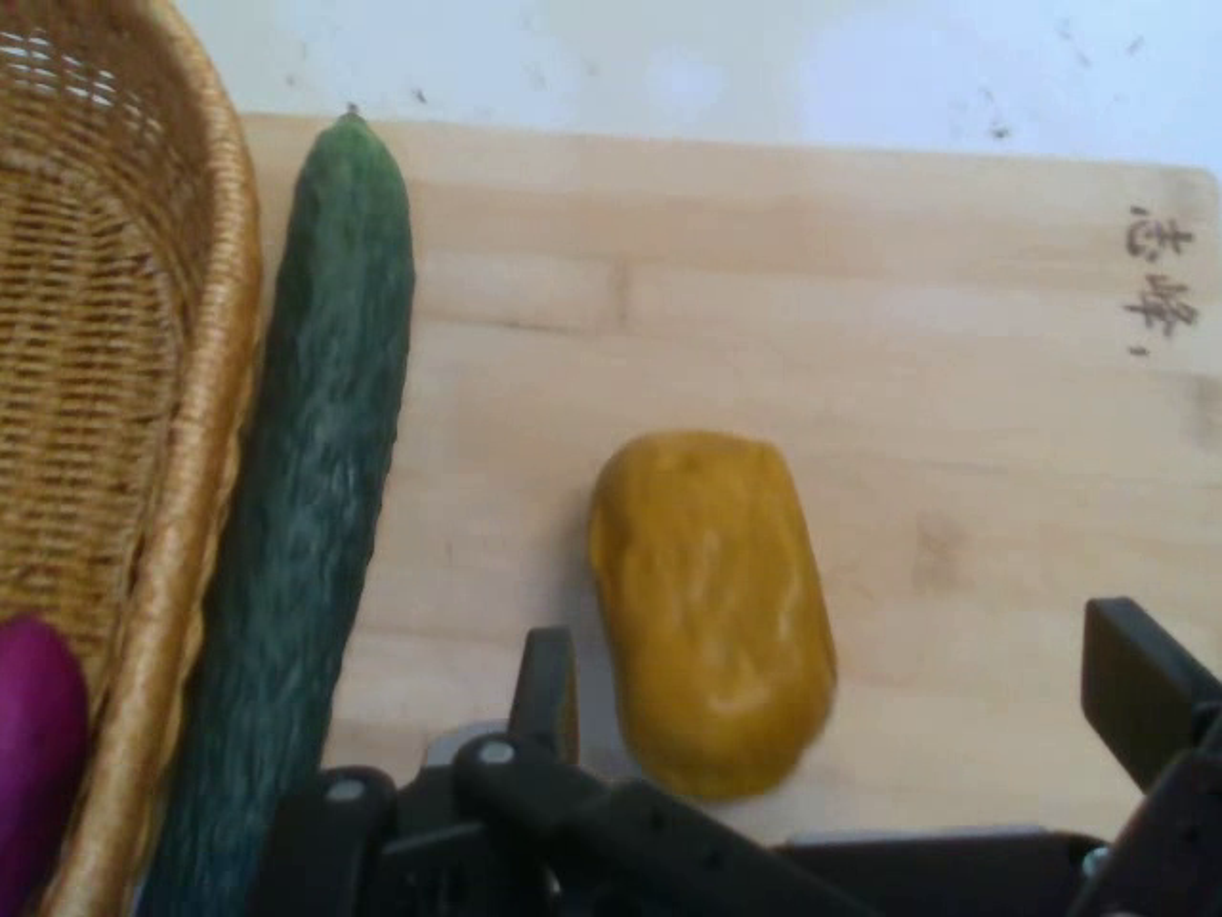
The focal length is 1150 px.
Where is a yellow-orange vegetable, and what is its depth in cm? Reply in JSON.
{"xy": [709, 604], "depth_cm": 27.5}
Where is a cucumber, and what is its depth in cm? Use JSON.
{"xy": [302, 553], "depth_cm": 29.0}
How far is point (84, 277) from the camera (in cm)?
35.7
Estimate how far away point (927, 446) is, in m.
0.334
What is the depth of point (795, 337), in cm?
34.6
